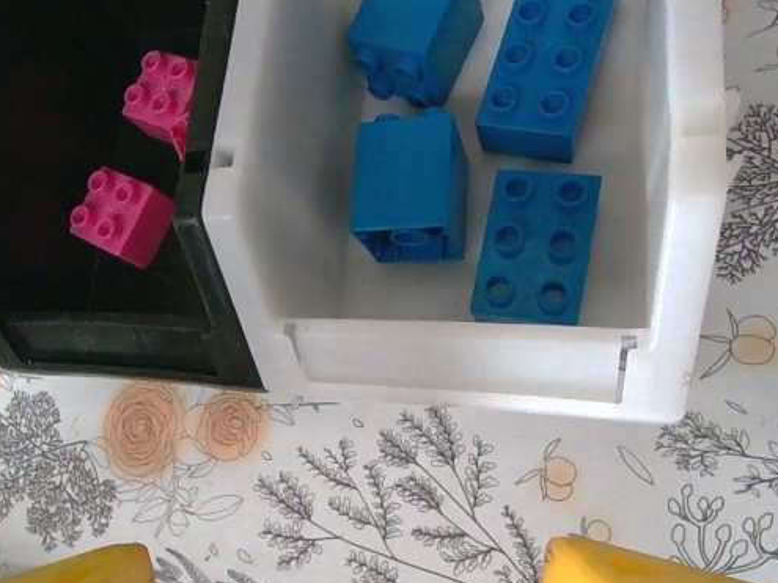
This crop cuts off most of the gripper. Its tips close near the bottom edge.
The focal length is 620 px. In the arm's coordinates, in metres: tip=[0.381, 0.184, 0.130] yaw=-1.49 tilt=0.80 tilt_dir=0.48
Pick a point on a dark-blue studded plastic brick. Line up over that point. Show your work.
Dark-blue studded plastic brick: pixel (544, 212)
Where the gripper would land: (480, 542)
Gap right in the picture ≈ 0.032 m
Gap up in the picture ≈ 0.096 m
Picture right, in the arm's axes = (cos(yaw), sin(yaw)) = (cos(-1.49), sin(-1.49)) = (0.081, -0.997)
Picture up, in the arm's axes = (-sin(yaw), cos(yaw)) = (0.997, 0.081)
Move = gap right × picture right + gap up × picture up = 0.032 × (0.081, -0.997) + 0.096 × (0.997, 0.081) = (0.098, -0.024) m
New position = tip + move = (0.381, 0.184) + (0.098, -0.024) = (0.479, 0.160) m
Distance to move = √(0.098² + (-0.024)²) = 0.101 m
Lined up before moving (within 0.02 m)? 0.101 ≥ 0.02, so no
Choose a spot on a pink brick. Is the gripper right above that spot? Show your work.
Pink brick: pixel (124, 217)
Where the gripper would land: (480, 542)
Gap right in the picture ≈ -0.128 m
Gap up in the picture ≈ 0.127 m
Picture right, in the arm's axes = (cos(yaw), sin(yaw)) = (cos(-1.49), sin(-1.49)) = (0.081, -0.997)
Picture up, in the arm's axes = (-sin(yaw), cos(yaw)) = (0.997, 0.081)
Move = gap right × picture right + gap up × picture up = -0.128 × (0.081, -0.997) + 0.127 × (0.997, 0.081) = (0.116, 0.138) m
New position = tip + move = (0.381, 0.184) + (0.116, 0.138) = (0.497, 0.322) m
Distance to move = √(0.116² + 0.138²) = 0.180 m
Lined up (within 0.02 m)? 0.180 ≥ 0.02, so no
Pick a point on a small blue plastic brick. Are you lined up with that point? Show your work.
Small blue plastic brick: pixel (547, 63)
Where the gripper would land: (480, 542)
Gap right in the picture ≈ 0.039 m
Gap up in the picture ≈ 0.147 m
Picture right, in the arm's axes = (cos(yaw), sin(yaw)) = (cos(-1.49), sin(-1.49)) = (0.081, -0.997)
Picture up, in the arm's axes = (-sin(yaw), cos(yaw)) = (0.997, 0.081)
Move = gap right × picture right + gap up × picture up = 0.039 × (0.081, -0.997) + 0.147 × (0.997, 0.081) = (0.150, -0.027) m
New position = tip + move = (0.381, 0.184) + (0.150, -0.027) = (0.531, 0.157) m
Distance to move = √(0.150² + (-0.027)²) = 0.152 m
Lined up (within 0.02 m)? 0.152 ≥ 0.02, so no
